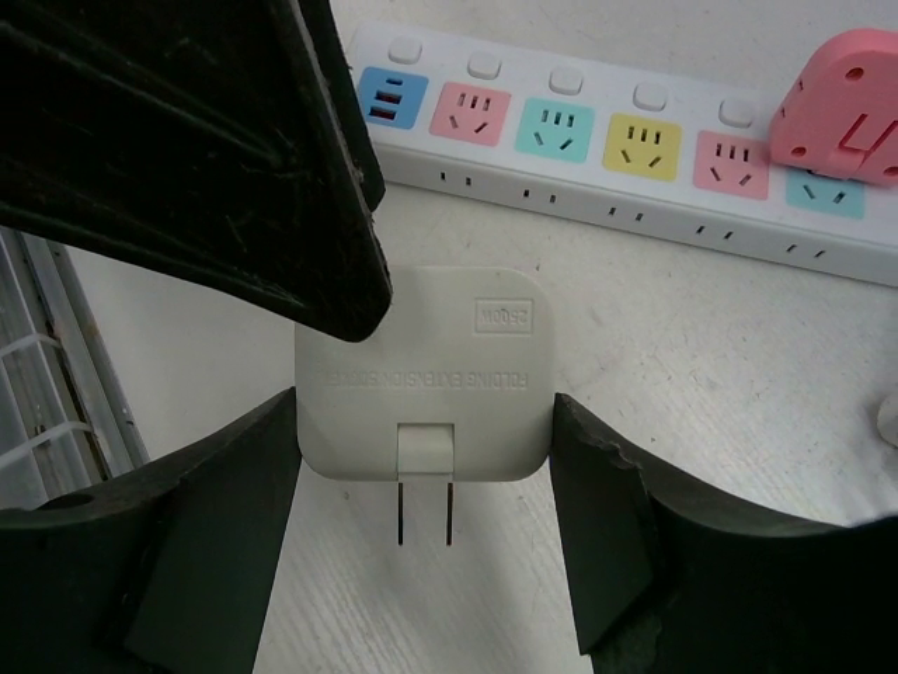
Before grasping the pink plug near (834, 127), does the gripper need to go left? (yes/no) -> no
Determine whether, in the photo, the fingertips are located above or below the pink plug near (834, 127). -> below
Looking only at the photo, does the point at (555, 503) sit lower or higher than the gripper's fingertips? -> lower
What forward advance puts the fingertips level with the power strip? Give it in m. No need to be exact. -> 0.16 metres
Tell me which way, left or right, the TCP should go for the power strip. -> right
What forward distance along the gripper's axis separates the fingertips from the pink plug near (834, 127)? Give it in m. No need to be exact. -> 0.13 metres
